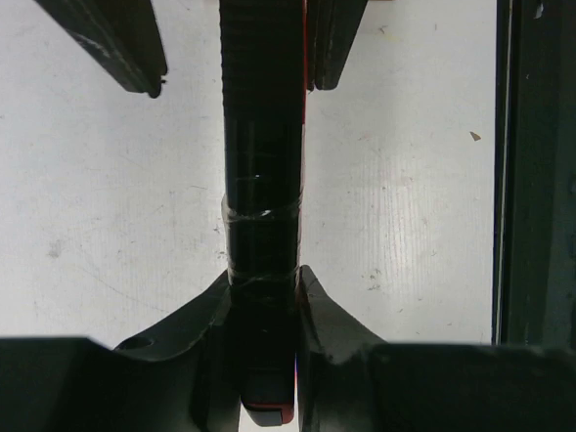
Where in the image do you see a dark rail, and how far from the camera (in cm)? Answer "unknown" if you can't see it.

column 547, row 165, 36.8 centimetres

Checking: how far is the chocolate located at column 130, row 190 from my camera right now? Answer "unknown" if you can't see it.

unknown

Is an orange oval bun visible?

No.

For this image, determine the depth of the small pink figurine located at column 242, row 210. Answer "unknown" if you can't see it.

unknown

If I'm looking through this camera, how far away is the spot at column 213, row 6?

36.7 centimetres.

